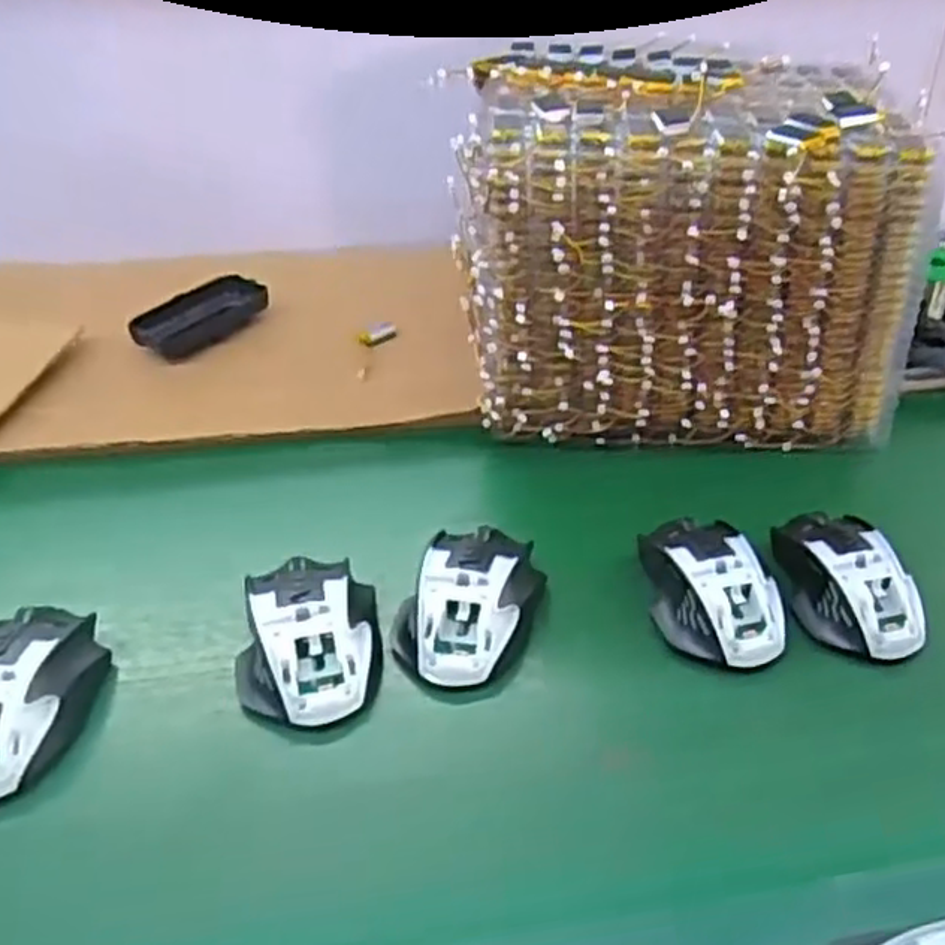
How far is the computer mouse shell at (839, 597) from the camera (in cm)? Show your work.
Endpoints: (771, 530), (922, 649)
True span ≈ 11.7 cm
Apparent span = √((922 - 771)² + (649 - 530)²) = 192 px
Focal length ≈ 960 px
Distance from the camera = focal length · true span / apparent span = 960 · 11.7 / 192 = 58.5 cm
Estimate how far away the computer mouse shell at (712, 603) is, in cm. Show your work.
Endpoints: (715, 519), (715, 665)
True span ≈ 8.7 cm
Apparent span = 665 - 519 = 146 px
Distance from the camera = focal length · true span / apparent span = 960 · 8.7 / 146 = 57.2 cm
